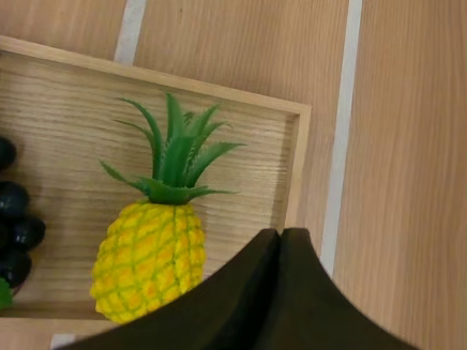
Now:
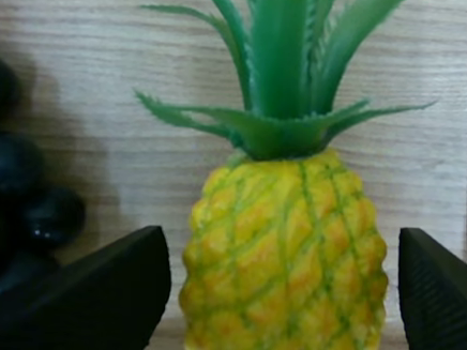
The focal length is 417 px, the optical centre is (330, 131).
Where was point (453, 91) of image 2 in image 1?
[264, 178]
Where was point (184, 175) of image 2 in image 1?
[108, 213]
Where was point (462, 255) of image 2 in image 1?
hidden
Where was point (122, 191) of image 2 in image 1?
[67, 221]
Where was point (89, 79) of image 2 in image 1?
[58, 155]
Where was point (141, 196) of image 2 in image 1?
[79, 224]
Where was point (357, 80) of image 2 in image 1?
[214, 169]
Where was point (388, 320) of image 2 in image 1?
hidden
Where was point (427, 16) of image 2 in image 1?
[255, 139]
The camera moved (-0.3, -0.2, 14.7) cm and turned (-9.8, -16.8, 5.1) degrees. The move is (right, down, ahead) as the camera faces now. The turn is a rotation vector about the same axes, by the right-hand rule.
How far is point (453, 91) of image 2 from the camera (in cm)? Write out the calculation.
In image 1: (264, 178)
Lens distortion: small
Corrected for the turn = (264, 178) rotated by (9.8, 16.8, -5.1) degrees = (389, 106)
Parallax in x = 389 − 453 = -64 px
Pixels from centre = 389 − 330 = 59 px
Depth = (focal length × move right − pixels from centre × move ahead) / parallax = (417 × (-0.3) − 59 × 14.7) / (-64) = (-125.1 − 867.3) / (-64) = -992.4 / (-64) = 15.5 cm
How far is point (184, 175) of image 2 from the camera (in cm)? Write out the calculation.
In image 1: (108, 213)
Lens distortion: small
Corrected for the turn = (108, 213) rotated by (9.8, 16.8, -5.1) degrees = (254, 148)
Parallax in x = 254 − 184 = 70 px
Pixels from centre = 254 − 330 = -76 px
Depth = (focal length × move right − pixels from centre × move ahead) / parallax = (417 × (-0.3) − (-76) × 14.7) / 70 = (-125.1 − (-1117.2)) / 70 = 992.1 / 70 = 14.2 cm
